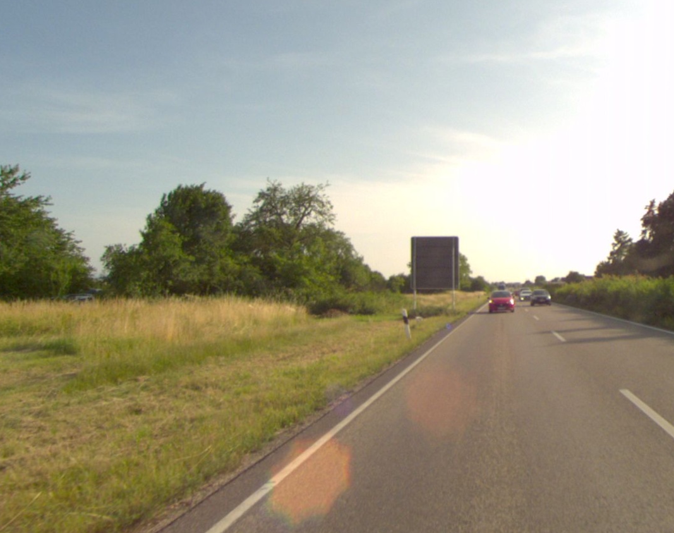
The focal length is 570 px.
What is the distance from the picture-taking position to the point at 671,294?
19.0m

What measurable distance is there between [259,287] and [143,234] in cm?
829

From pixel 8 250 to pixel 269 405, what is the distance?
33.3 m

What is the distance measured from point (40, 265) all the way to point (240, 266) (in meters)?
10.9

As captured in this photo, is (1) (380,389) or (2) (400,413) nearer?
(2) (400,413)

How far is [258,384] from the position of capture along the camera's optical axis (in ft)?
40.0

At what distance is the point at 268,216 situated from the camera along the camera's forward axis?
52.6 meters

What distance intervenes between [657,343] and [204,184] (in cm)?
3408

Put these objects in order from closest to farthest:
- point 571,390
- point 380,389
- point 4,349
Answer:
point 571,390 → point 380,389 → point 4,349

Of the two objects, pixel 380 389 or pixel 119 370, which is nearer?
pixel 380 389

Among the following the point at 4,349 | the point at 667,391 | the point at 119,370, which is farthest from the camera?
the point at 4,349

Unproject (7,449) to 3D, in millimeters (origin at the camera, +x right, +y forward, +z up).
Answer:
(-3860, 8539, -2320)

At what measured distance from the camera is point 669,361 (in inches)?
417

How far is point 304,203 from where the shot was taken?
172ft

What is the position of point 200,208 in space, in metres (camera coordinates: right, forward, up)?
(-7.87, 41.04, 3.56)

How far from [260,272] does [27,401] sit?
36.0 meters

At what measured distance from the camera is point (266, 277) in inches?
1832

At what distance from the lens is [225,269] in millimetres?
45948

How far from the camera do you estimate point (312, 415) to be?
8.25 meters

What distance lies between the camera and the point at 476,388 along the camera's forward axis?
933 cm

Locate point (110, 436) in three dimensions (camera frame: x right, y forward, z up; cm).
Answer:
(-287, 893, -234)

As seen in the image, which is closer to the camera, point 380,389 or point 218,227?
point 380,389

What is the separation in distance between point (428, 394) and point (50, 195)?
41908mm
